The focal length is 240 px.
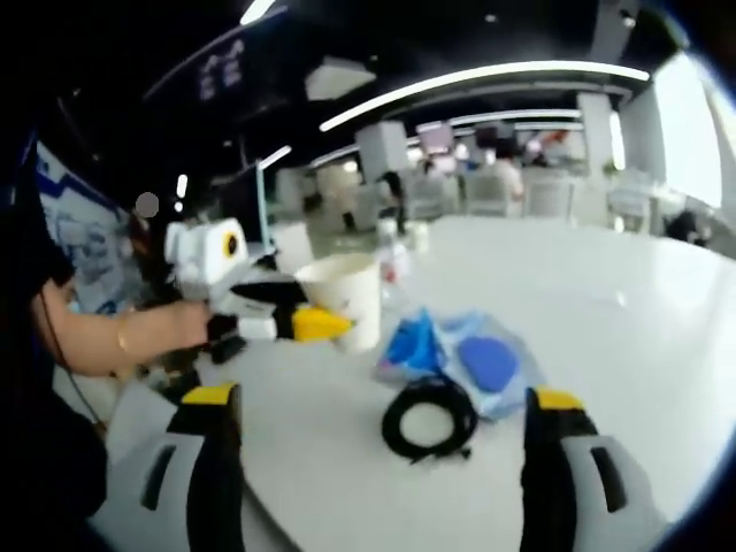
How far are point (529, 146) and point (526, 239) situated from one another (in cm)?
513.8

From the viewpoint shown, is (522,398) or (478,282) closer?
(522,398)

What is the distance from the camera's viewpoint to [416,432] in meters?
0.242

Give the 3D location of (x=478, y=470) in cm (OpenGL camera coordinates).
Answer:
(10.2, -19.4, -17.7)

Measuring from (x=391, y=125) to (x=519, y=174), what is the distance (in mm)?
4004

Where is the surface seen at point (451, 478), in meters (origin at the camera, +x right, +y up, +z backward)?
(0.073, -0.200, -0.178)

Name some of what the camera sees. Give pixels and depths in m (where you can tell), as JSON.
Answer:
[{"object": "blue plastic bag", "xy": [466, 359], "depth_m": 0.311}, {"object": "black coiled cable", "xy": [429, 420]}, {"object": "cup", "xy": [345, 299], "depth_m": 0.203}]

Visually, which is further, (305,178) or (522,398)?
(305,178)

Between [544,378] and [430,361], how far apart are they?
0.161 meters

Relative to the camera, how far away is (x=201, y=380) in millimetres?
379

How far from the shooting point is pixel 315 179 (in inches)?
215.26

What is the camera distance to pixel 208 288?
179 mm

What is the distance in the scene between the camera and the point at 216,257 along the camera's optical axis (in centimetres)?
18.4

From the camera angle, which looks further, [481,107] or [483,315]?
[481,107]

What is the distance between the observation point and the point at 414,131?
4.875 m

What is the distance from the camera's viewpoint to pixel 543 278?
46.9cm

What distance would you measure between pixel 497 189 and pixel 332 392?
7.586 ft

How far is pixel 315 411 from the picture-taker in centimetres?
29.7
